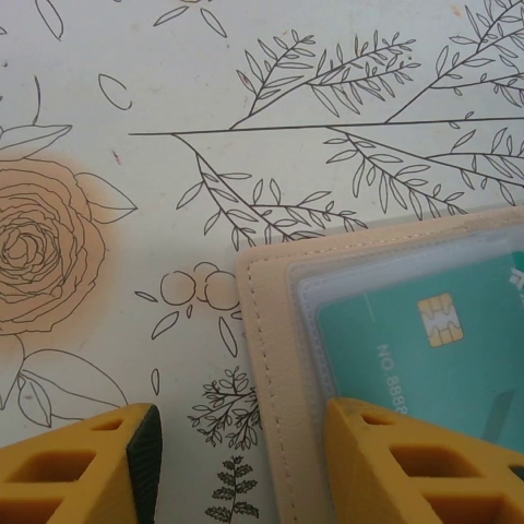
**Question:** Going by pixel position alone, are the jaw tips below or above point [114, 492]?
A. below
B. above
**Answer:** B. above

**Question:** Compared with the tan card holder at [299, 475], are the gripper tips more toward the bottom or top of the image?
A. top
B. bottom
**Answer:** A. top

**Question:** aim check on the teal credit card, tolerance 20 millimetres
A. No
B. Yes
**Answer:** A. No

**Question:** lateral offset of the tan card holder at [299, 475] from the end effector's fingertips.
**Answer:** 13 millimetres right

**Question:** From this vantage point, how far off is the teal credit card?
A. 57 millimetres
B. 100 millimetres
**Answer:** B. 100 millimetres

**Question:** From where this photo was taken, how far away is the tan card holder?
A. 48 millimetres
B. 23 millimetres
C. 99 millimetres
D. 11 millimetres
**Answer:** C. 99 millimetres

